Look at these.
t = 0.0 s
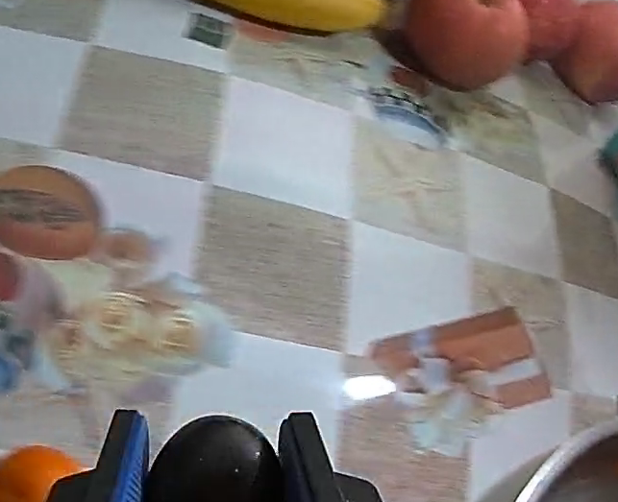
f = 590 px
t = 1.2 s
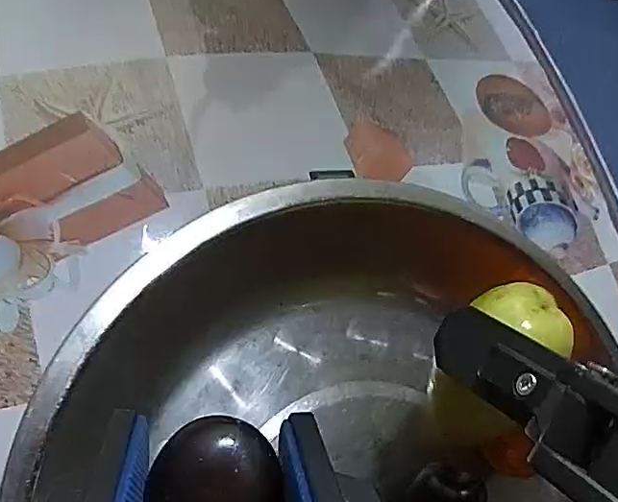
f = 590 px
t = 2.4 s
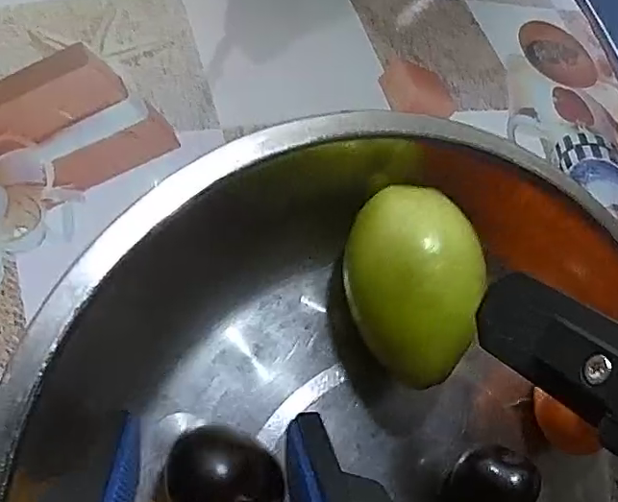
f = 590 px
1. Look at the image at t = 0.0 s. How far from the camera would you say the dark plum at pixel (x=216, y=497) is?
10.4 centimetres
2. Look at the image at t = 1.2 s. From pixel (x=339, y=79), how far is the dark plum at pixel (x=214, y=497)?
19.8 centimetres
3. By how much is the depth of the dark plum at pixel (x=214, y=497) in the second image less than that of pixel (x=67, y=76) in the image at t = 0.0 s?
14.2 centimetres
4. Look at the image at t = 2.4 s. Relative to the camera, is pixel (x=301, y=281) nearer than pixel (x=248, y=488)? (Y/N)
N
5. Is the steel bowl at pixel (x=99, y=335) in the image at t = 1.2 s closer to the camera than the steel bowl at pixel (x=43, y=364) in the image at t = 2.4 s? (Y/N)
N
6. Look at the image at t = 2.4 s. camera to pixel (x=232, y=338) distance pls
15.9 centimetres
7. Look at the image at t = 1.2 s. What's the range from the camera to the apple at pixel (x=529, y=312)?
15.4 centimetres
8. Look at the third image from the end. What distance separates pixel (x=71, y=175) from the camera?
22.7 centimetres
